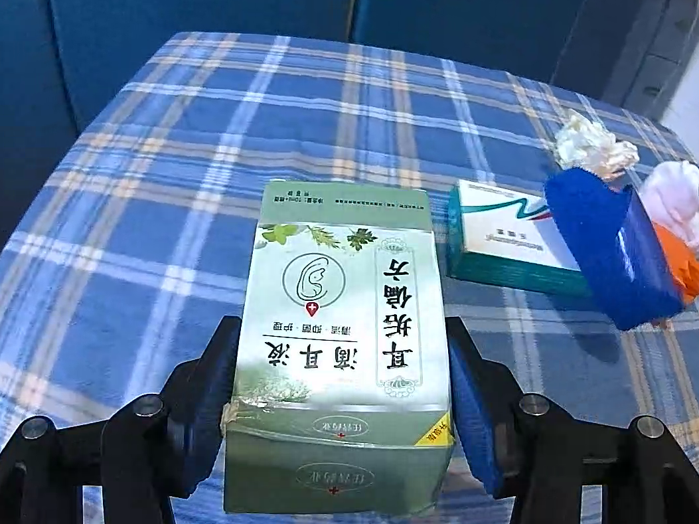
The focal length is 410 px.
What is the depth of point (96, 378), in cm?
12.7
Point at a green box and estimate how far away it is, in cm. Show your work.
Location: (345, 335)
Opposite edges: (238, 347), (447, 347)
Span in pixels = 447 - 238 = 209 px
Actual span ≈ 5.5 cm
Depth = focal length · actual span / span in pixels = 410 · 5.5 / 209 = 10.8 cm
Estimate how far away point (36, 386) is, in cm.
11.8
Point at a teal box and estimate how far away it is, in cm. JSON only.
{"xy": [500, 244], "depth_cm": 17.4}
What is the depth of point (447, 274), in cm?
18.5
